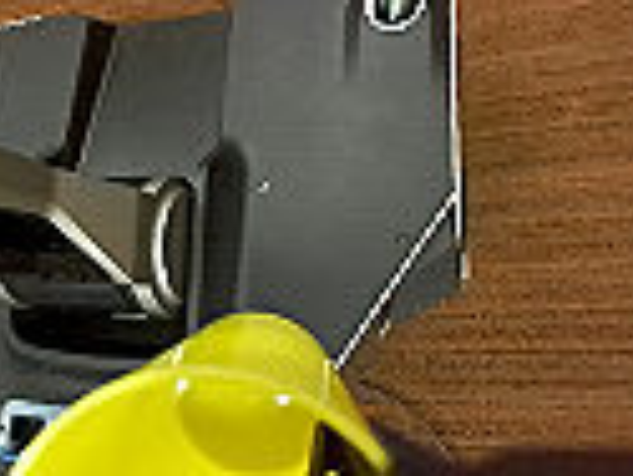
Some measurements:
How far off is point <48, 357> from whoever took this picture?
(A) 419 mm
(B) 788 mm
A
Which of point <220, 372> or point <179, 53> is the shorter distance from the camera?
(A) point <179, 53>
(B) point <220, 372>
B
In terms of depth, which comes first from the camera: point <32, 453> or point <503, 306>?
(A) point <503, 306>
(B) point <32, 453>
B
